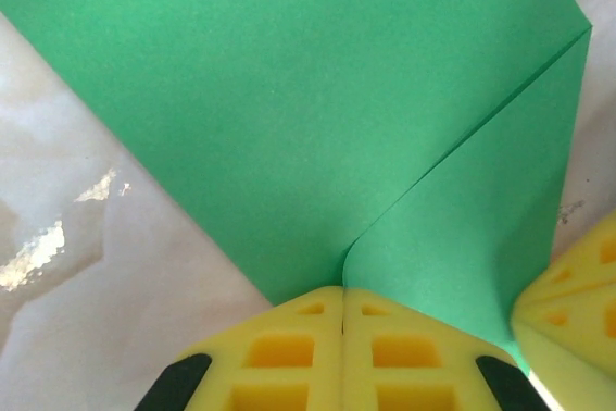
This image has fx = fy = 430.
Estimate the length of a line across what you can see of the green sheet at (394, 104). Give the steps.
Real span ≈ 10.5 cm
Edge pixels: (88, 104), (574, 104)
Span in pixels = 574 - 88 = 486 px
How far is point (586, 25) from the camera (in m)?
0.101
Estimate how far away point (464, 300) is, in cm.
10.3
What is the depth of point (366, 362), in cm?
6.2
